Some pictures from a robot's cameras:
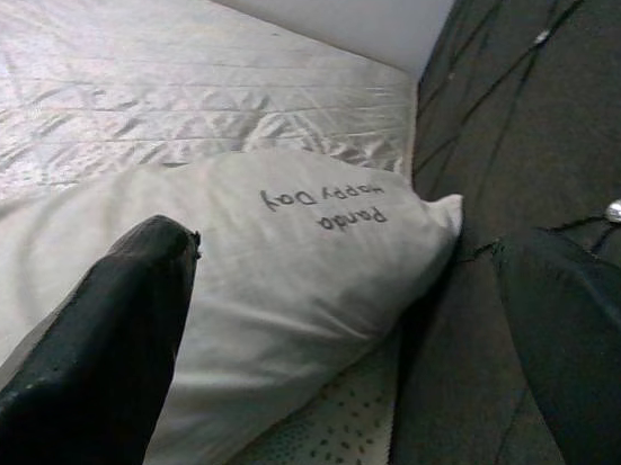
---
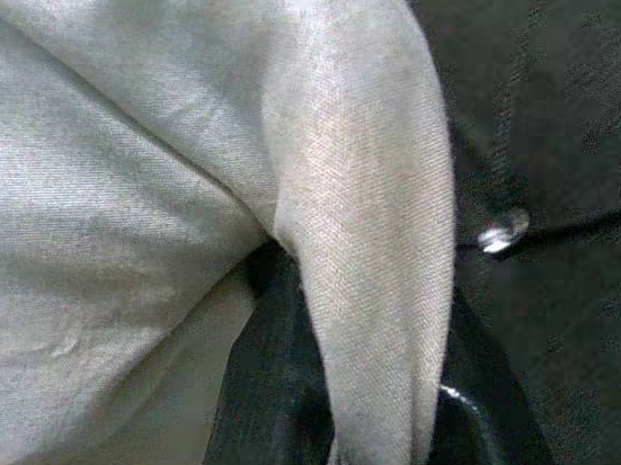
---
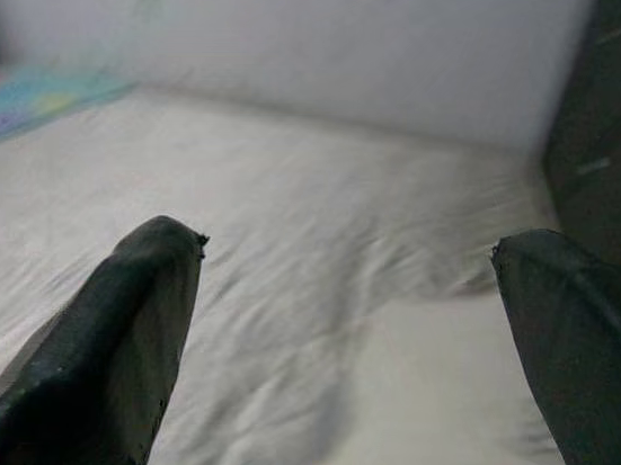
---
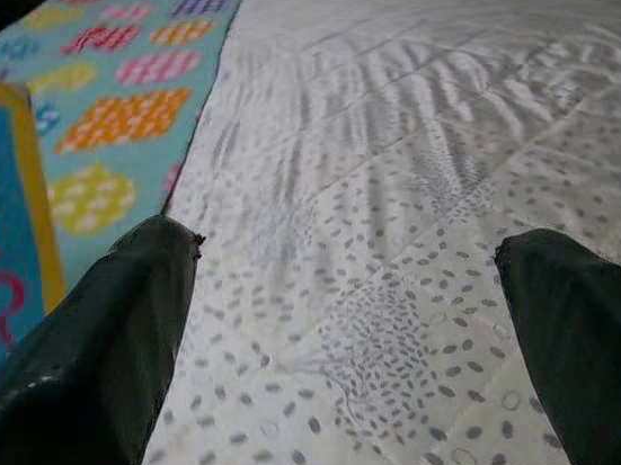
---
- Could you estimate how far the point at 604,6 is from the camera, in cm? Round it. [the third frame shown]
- 84 centimetres
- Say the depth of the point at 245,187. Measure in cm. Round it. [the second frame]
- 8 centimetres
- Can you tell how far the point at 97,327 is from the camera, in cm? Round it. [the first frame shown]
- 6 centimetres
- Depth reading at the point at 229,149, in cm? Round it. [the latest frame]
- 46 centimetres
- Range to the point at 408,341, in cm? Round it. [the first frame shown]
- 54 centimetres
